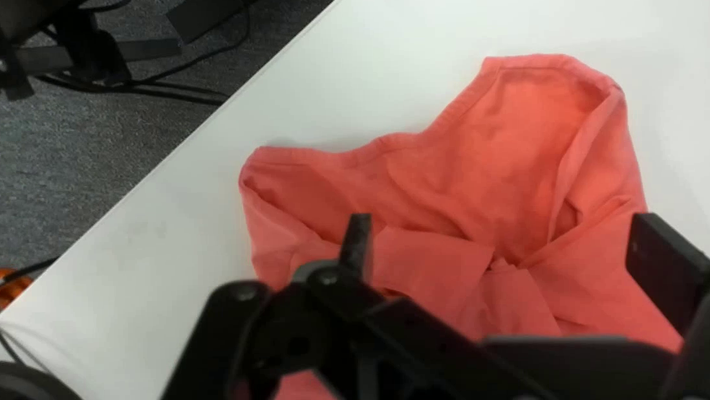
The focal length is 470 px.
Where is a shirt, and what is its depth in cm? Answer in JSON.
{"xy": [469, 173], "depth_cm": 35.3}
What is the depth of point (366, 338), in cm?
9.2
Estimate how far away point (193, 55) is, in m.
1.071
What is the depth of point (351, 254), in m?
0.128
